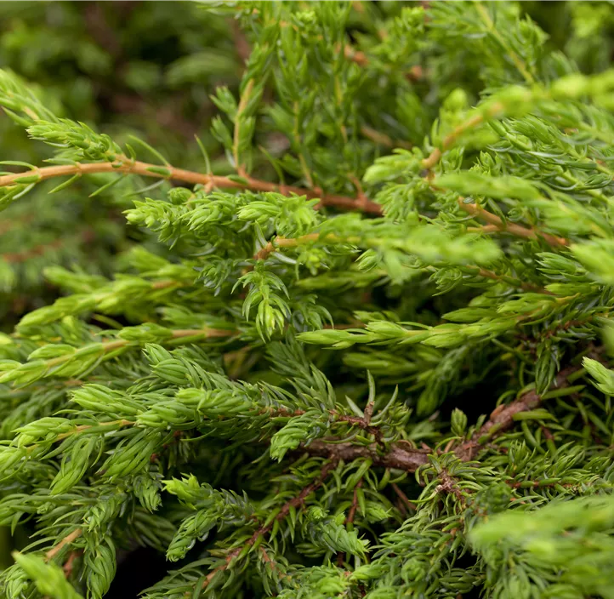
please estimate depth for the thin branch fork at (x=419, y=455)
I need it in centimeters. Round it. Around 33 centimeters
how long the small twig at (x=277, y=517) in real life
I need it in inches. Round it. Around 3 inches
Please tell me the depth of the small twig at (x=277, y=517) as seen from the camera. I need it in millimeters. Around 325 millimeters
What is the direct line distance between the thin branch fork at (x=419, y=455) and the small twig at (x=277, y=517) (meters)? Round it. Around 0.06 meters
